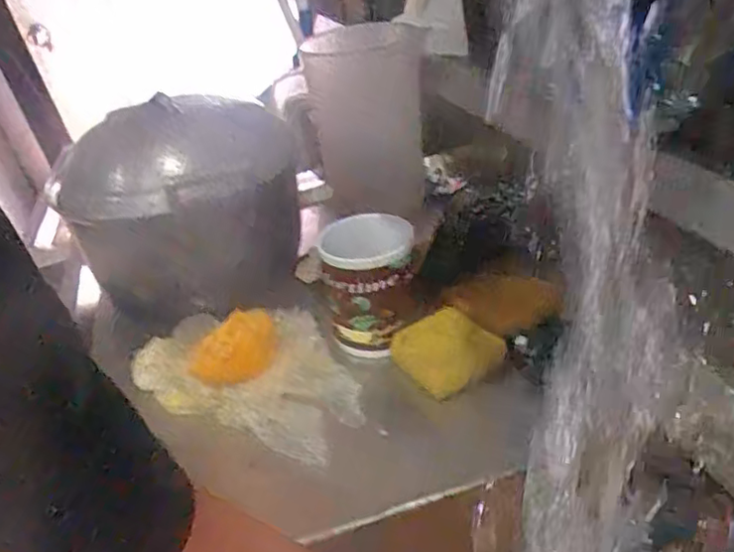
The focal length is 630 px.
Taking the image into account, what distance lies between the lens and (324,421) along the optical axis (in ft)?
1.581

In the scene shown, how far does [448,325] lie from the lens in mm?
526

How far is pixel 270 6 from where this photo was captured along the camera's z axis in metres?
2.009

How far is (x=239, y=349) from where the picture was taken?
52.2 centimetres

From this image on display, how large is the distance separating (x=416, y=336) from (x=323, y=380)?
85 mm

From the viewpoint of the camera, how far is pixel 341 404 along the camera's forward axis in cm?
49.3

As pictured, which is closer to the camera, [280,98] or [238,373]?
[238,373]

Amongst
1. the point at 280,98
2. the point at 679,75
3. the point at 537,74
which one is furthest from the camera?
the point at 280,98

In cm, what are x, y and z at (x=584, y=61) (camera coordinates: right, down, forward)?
(18.4, -18.1, 53.3)

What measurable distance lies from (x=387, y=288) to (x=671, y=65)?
0.845ft

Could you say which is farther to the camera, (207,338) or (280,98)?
(280,98)

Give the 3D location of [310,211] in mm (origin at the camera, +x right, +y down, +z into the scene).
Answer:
(-75, -86, 845)

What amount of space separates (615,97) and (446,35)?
0.366 m

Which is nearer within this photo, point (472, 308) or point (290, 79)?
point (472, 308)

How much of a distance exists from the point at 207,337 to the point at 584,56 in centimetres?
39.2

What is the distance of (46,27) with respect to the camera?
2.282 meters

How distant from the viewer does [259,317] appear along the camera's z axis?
1.777 ft

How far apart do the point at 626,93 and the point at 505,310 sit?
8.17 inches

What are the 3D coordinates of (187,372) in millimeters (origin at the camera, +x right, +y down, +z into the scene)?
(-141, 76, 497)

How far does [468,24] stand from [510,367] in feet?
1.552

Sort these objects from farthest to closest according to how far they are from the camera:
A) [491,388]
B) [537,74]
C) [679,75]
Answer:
1. [537,74]
2. [491,388]
3. [679,75]

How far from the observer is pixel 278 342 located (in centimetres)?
52.9

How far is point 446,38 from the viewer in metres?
0.860
